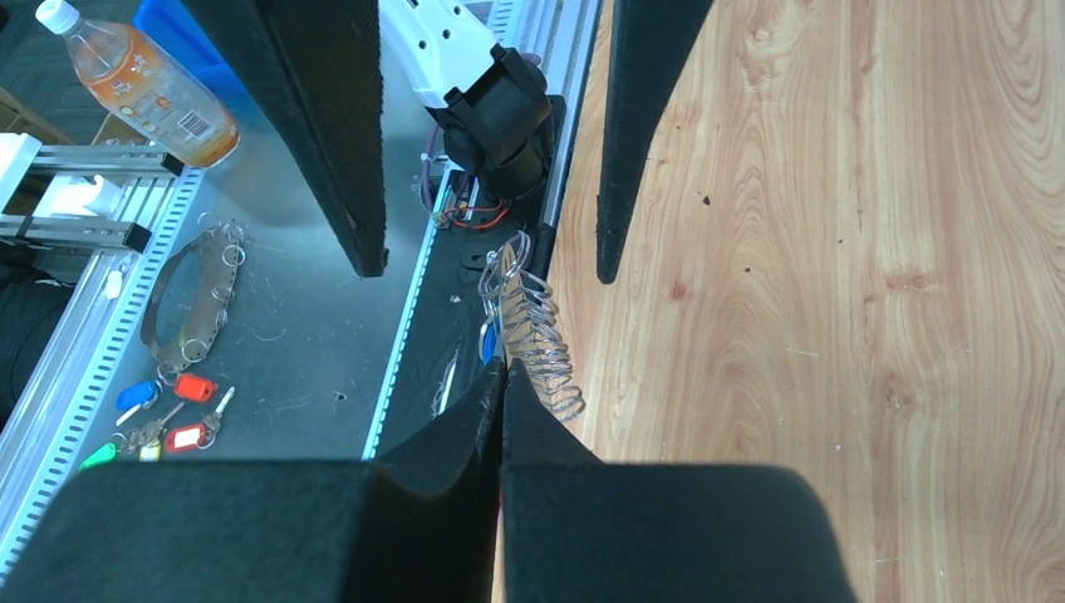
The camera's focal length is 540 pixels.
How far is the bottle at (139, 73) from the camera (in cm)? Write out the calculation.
True size ≈ 8.6 cm
Edge pixels: (108, 110), (161, 48)
Size in the image = sqrt((161 - 108)^2 + (110 - 48)^2) = 82 px
Distance from the camera = focal length * true size / size in the image = 540 * 8.6 / 82 = 56.6 cm
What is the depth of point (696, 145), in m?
0.499
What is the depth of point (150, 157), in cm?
68.7
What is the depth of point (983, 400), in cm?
36.4
